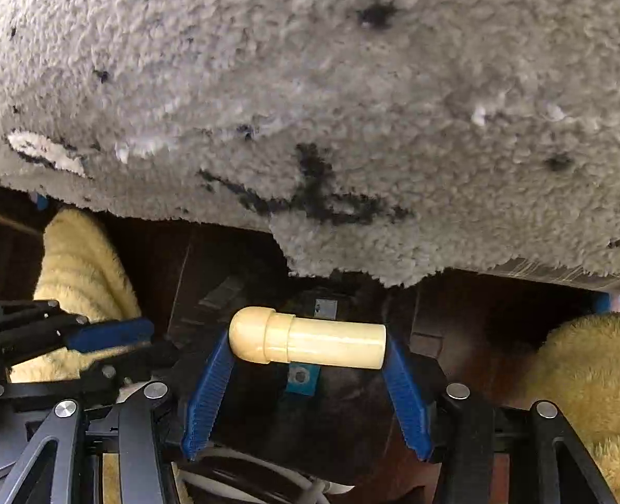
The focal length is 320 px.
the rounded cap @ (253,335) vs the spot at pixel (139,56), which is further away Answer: the rounded cap @ (253,335)
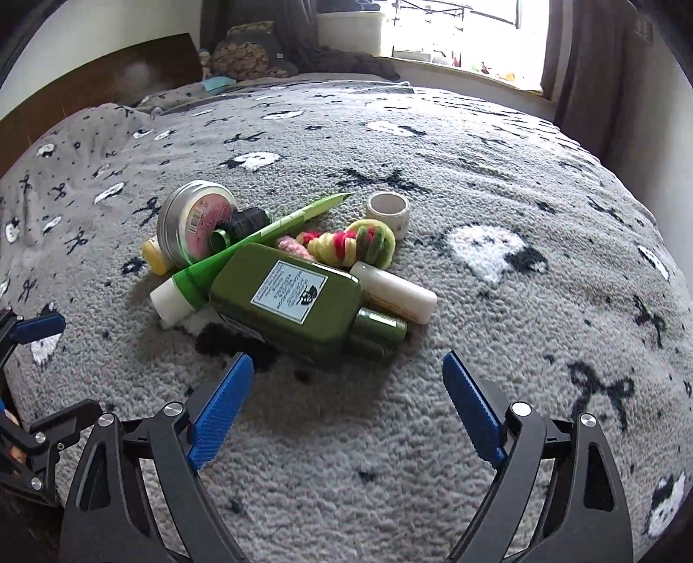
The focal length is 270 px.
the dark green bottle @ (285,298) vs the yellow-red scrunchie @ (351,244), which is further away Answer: the yellow-red scrunchie
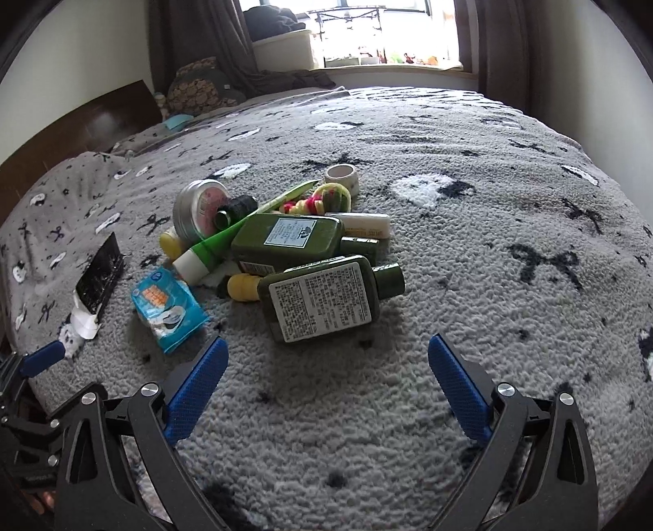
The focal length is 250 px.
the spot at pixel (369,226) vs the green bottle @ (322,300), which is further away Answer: the spot at pixel (369,226)
